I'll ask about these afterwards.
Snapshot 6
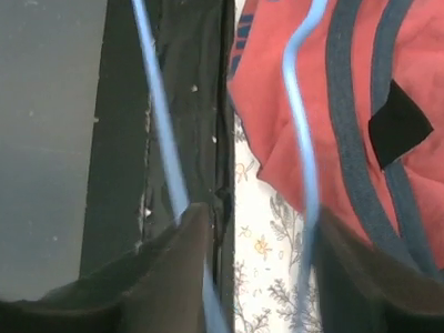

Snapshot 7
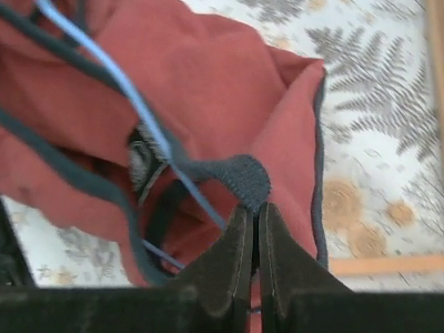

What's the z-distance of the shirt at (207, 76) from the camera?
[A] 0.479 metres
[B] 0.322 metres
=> [B] 0.322 metres
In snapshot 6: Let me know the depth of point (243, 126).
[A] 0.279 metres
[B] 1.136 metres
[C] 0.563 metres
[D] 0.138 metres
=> [A] 0.279 metres
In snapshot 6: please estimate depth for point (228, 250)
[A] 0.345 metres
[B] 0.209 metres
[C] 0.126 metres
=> [A] 0.345 metres
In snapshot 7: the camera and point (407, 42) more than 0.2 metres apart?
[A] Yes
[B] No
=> [A] Yes
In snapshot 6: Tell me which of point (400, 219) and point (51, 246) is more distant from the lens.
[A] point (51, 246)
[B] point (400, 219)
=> [A] point (51, 246)
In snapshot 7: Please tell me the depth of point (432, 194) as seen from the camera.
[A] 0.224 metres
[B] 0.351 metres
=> [B] 0.351 metres
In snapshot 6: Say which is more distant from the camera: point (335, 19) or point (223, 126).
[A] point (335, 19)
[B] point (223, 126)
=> [B] point (223, 126)
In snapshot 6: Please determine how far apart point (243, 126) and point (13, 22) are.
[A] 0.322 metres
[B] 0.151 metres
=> [A] 0.322 metres
